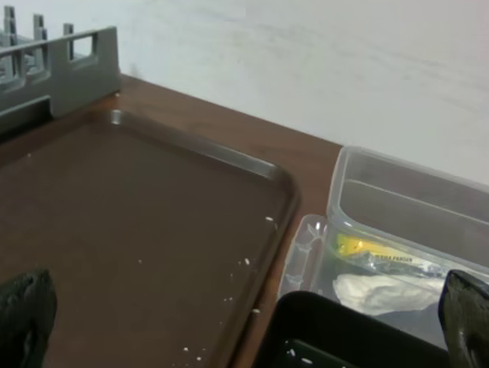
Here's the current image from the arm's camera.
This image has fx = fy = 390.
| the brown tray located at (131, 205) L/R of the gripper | left |
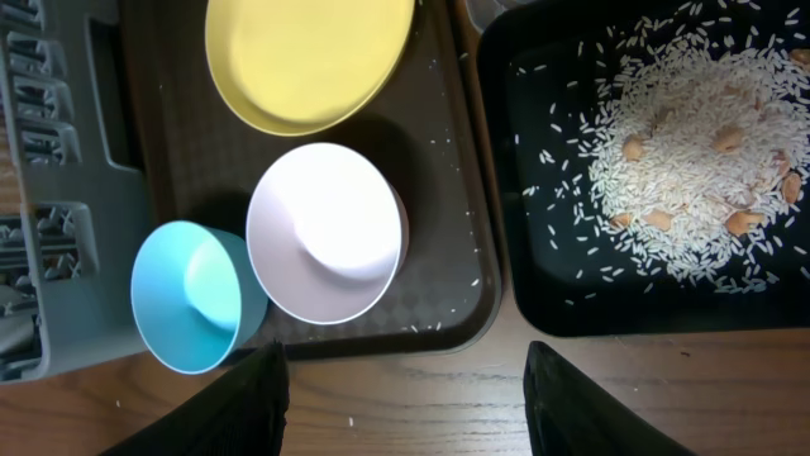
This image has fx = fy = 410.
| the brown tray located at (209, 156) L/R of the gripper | left |
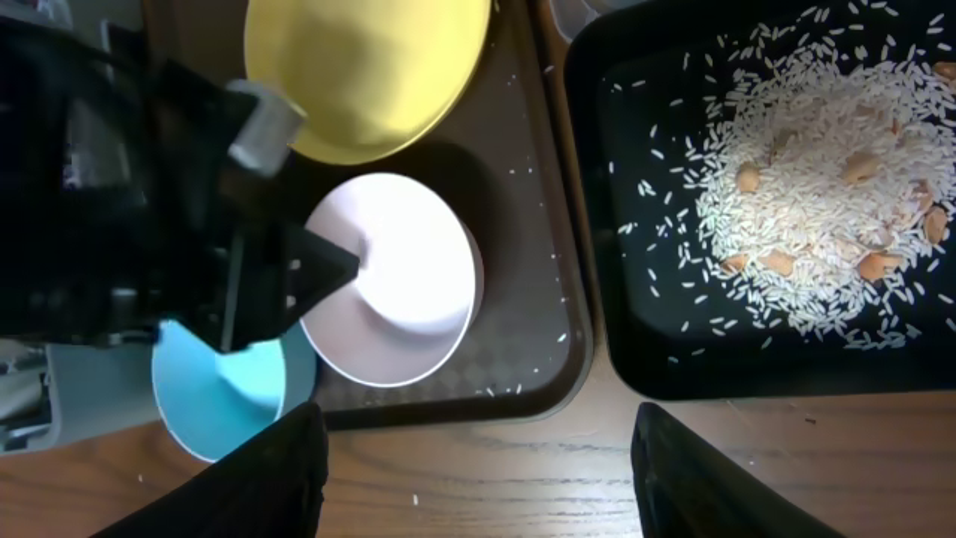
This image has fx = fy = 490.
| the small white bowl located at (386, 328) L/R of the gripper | left |
